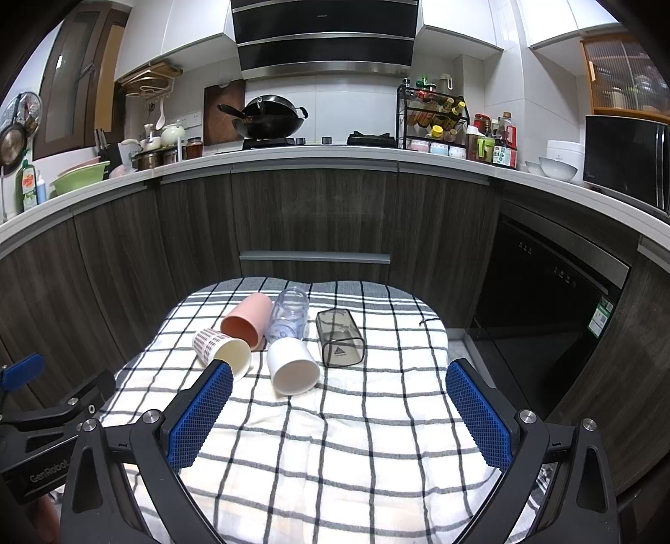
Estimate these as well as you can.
point-to-point distance the checked cloth at (371, 456)–the white cup at (294, 370) (inches)	5.9
object width the white cup at (294, 370) (inches)	2.4
